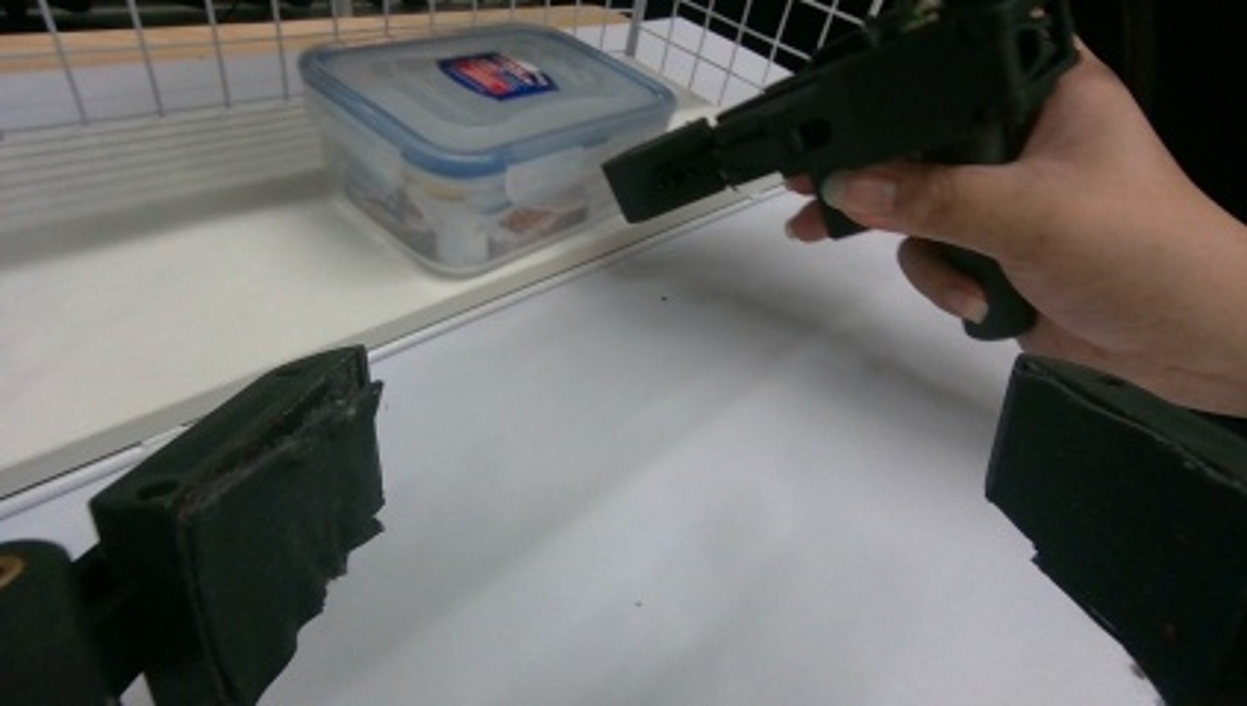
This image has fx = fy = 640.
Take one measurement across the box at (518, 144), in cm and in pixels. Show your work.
Physical span ≈ 12.9 cm
Edges: (331, 169), (667, 125)
Apparent span = √((667 - 331)² + (169 - 125)²) = 339 px
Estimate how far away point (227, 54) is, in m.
0.328
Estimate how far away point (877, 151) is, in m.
0.181
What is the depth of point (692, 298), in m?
0.275
